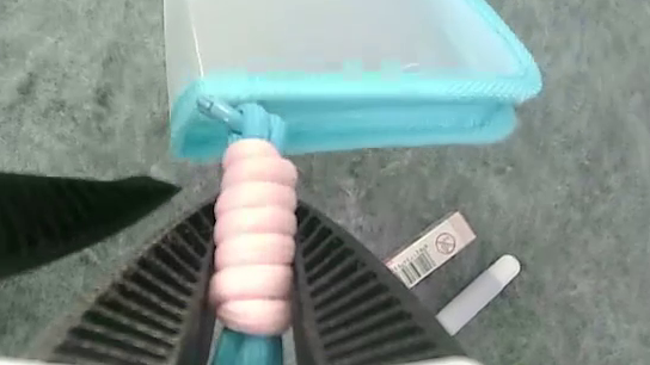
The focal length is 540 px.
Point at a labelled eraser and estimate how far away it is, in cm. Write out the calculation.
Pixel: (429, 251)
Edge pixels: (422, 236), (443, 264)
Size in pixels = sqrt((443 - 422)^2 + (264 - 236)^2) = 35 px
Real size ≈ 1.7 cm
Distance from the camera = focal length * real size / size in pixels = 540 * 1.7 / 35 = 26.2 cm
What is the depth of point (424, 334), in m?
0.09
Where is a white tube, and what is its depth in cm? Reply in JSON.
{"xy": [479, 292], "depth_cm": 27.4}
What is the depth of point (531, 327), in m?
0.28
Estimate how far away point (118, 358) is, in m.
0.08
